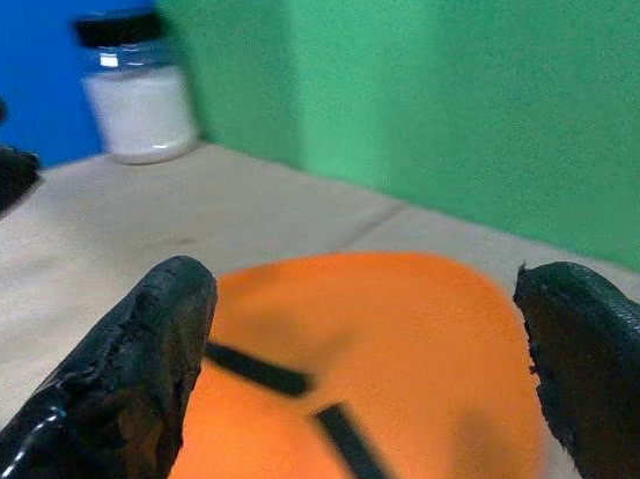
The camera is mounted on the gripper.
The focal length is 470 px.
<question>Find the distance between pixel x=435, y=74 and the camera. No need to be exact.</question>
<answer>0.35m</answer>
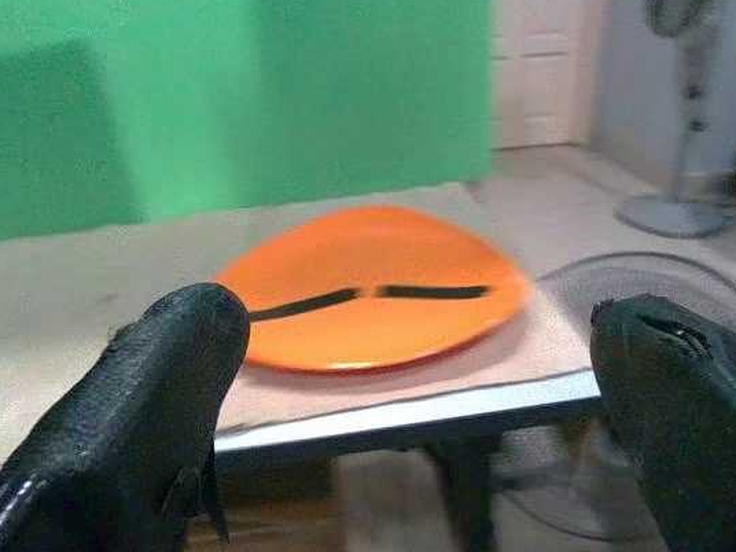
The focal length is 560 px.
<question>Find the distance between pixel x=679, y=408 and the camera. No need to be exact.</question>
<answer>0.07m</answer>
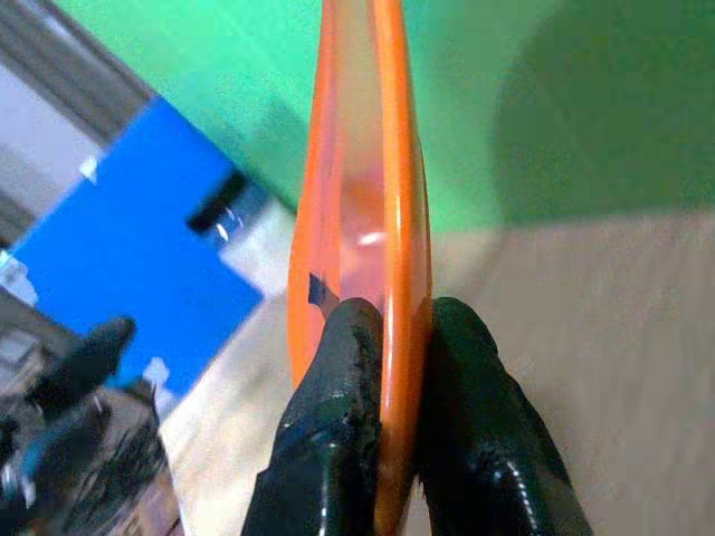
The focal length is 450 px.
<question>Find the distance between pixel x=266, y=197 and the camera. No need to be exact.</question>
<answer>0.59m</answer>
